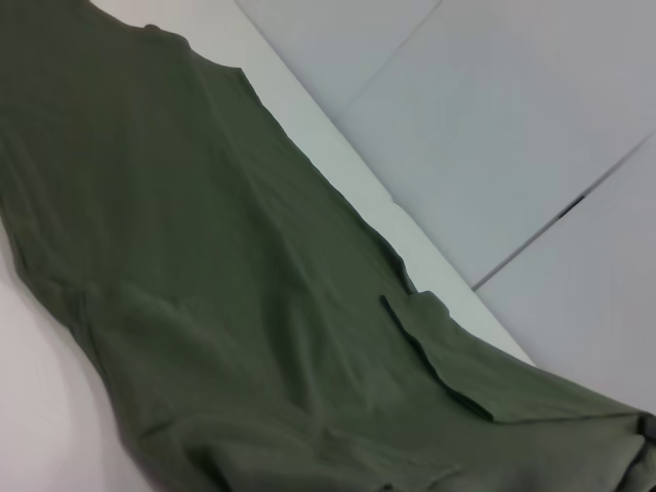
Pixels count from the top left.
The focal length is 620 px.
Taking depth into account, the pale tiled floor @ (492, 123) and the shirt @ (206, 309) are 703 millimetres apart.
The shirt @ (206, 309) sits 388 millimetres from the camera.
The vector from pixel (368, 261) to pixel (239, 16) has a length of 694 millimetres.
